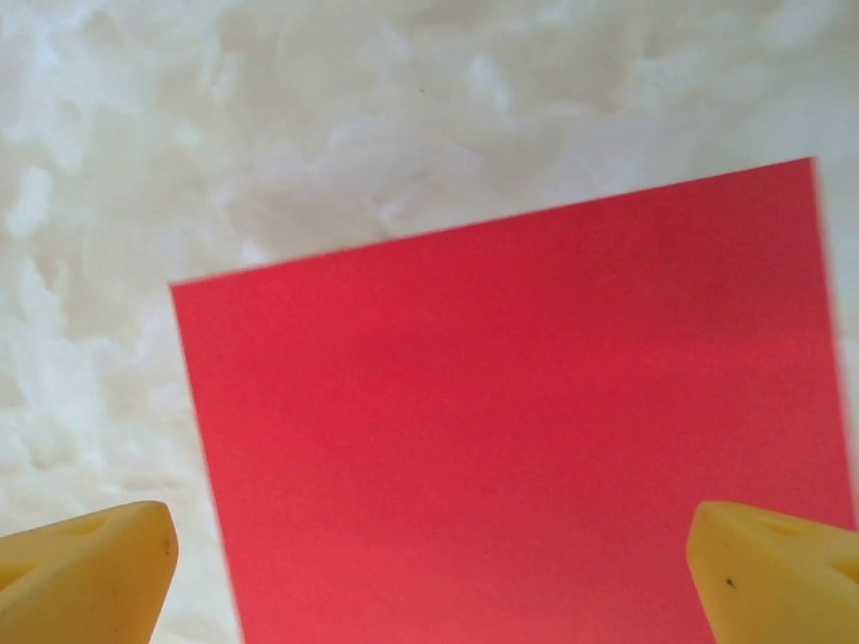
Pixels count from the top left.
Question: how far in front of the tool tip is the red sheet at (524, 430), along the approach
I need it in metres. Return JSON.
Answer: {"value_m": 0.056}

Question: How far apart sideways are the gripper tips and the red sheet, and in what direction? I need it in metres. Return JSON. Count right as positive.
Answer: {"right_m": 0.027}

